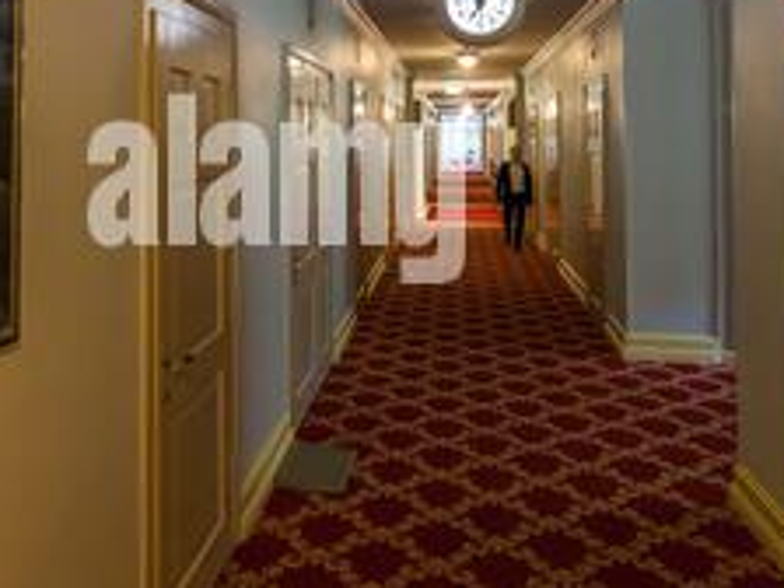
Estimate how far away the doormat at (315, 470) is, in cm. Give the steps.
Edges: (278, 466), (355, 466)
Real size ≈ 36.3 cm
Size in pixels = 355 − 278 = 77 px
Focal length ≈ 920 px
Depth = focal length × real size ÷ size in pixels = 920 × 36.3 ÷ 77 = 433.7 cm
